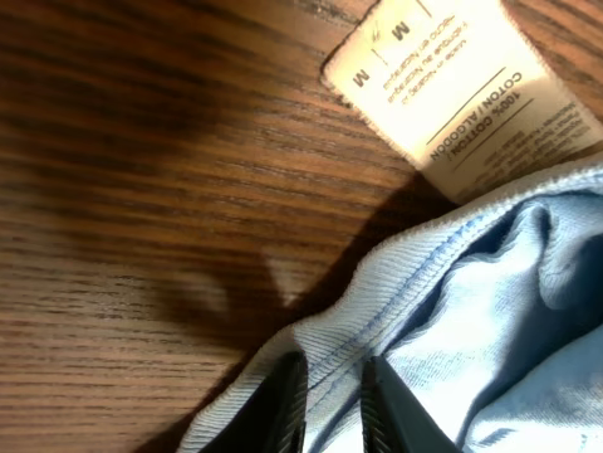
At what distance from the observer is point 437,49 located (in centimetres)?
6.2

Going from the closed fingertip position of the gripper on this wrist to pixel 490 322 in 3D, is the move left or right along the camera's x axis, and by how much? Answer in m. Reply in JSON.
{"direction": "right", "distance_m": 0.038}

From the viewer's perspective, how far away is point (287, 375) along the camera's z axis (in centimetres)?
8.0

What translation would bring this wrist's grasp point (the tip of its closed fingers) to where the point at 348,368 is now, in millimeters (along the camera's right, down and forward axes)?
(4, -1, 1)

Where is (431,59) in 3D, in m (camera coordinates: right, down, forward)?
(0.021, -0.026, 0.063)

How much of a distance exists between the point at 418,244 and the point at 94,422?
0.270 ft

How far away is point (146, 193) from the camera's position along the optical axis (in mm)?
68

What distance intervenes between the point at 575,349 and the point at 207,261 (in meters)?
0.078

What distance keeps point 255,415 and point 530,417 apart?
6.9cm

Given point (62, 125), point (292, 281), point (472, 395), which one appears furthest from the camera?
point (472, 395)

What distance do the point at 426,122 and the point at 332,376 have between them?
62 mm

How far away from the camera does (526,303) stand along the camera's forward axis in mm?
90

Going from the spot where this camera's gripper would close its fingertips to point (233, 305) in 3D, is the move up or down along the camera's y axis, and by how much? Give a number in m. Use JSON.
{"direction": "up", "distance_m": 0.018}

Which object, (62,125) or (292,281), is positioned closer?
(62,125)

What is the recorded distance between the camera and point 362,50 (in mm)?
61

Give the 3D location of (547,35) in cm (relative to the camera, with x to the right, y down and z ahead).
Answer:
(4.0, -3.1, 6.3)

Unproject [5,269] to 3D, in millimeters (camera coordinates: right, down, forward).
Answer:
(-49, 7, 72)

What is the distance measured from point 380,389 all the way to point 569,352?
0.147ft

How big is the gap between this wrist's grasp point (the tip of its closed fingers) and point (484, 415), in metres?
0.048

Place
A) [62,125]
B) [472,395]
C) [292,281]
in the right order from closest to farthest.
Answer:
[62,125] → [292,281] → [472,395]

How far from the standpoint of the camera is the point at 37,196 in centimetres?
6.5

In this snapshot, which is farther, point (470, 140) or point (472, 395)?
point (472, 395)

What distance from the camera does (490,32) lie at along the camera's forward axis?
2.43 inches

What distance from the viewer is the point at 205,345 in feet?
0.289

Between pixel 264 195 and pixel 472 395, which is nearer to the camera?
pixel 264 195

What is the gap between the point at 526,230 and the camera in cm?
7.7
